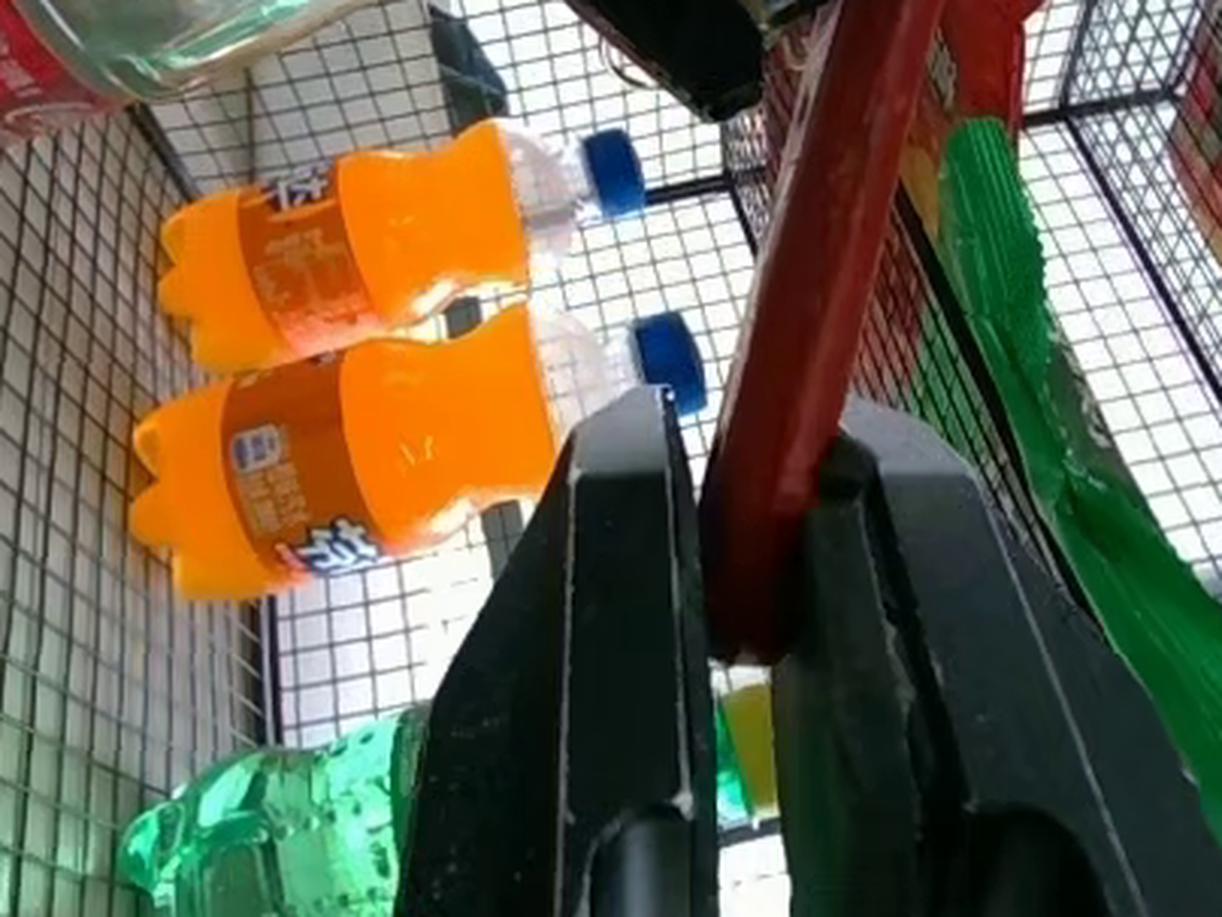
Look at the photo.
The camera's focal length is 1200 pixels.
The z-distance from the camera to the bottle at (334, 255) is 380 millimetres.
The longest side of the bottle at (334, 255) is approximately 164 millimetres.
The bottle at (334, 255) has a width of 57 millimetres.
